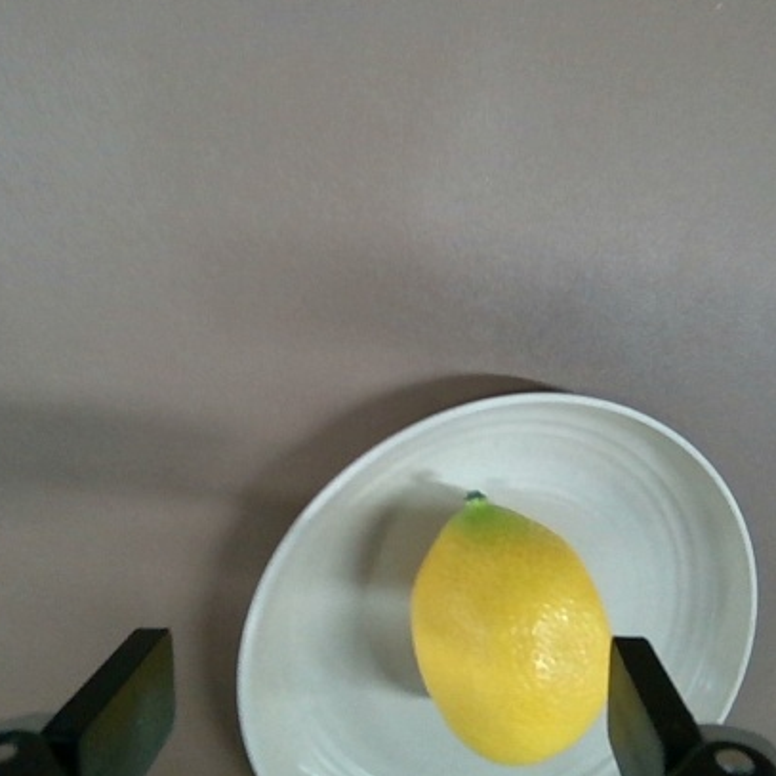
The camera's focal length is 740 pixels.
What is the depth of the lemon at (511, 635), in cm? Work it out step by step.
Physical size: about 7.0 cm
Endpoints: (455, 733), (566, 542)
Size in the image = sqrt((566 - 455)^2 + (733 - 542)^2) = 221 px
Distance = focal length * physical size / size in the image = 740 * 7.0 / 221 = 23.4 cm
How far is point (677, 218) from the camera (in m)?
0.275
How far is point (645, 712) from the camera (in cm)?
12.2
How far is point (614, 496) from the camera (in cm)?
28.0
